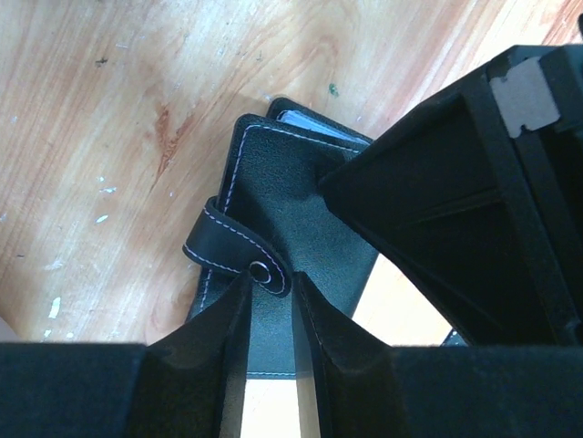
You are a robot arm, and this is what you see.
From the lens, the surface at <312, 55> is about 0.146m away.
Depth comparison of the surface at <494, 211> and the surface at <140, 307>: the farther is the surface at <140, 307>.
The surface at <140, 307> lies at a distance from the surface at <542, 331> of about 0.133m.
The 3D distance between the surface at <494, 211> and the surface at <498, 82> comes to 0.031m.
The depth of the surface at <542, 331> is 0.087m.
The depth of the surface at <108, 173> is 0.131m.
